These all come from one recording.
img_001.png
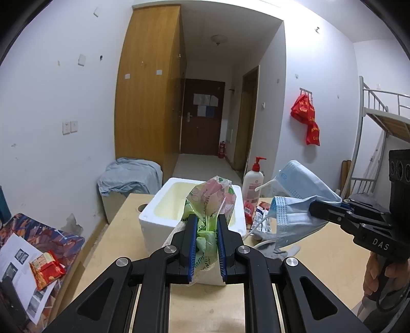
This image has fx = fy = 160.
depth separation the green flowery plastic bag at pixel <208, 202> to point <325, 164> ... 1.63 m.
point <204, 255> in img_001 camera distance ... 0.11 m.
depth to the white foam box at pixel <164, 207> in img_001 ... 0.31 m.
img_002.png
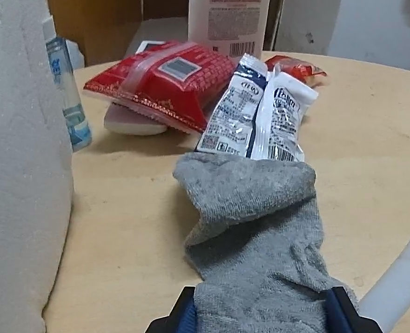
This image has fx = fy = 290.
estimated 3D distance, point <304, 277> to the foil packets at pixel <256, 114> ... 0.12 m.
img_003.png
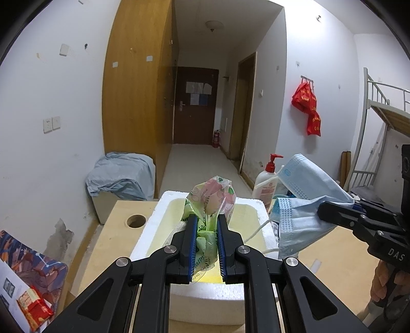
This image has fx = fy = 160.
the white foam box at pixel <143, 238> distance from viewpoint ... 0.17 m.
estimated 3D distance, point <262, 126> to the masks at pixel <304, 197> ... 1.94 m.
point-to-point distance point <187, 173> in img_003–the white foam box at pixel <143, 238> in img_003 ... 2.34 m.
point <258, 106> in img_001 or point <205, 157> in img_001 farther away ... Point <205, 157> in img_001.
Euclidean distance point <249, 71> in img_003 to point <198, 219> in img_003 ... 2.78 m.
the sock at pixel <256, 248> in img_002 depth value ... 0.14 m.
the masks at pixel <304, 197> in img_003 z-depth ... 0.14 m.
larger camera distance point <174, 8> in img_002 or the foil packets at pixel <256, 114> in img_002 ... Point <174, 8> in img_002.
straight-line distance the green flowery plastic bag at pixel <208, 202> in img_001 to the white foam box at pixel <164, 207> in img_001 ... 0.21 m.
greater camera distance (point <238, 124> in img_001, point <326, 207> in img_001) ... Point <238, 124> in img_001.
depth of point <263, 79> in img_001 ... 1.87 m.
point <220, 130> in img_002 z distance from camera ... 0.19 m.
